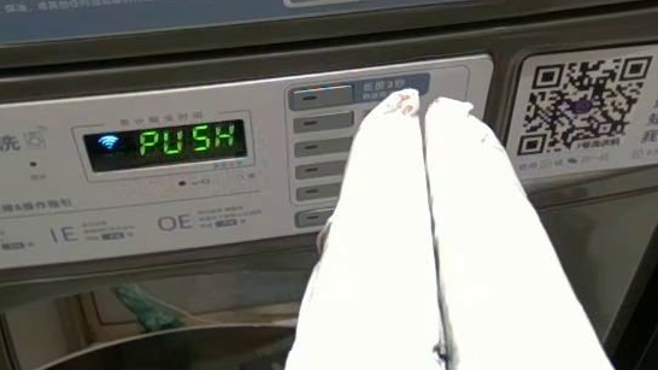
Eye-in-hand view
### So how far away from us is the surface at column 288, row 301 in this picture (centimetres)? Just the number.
48.8

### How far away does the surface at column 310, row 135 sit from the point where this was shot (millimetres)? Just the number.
370

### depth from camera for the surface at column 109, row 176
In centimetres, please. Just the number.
37.0

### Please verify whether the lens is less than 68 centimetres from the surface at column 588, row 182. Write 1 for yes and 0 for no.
1

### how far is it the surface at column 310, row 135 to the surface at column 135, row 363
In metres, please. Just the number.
0.240

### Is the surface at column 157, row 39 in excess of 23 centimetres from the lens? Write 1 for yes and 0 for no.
1

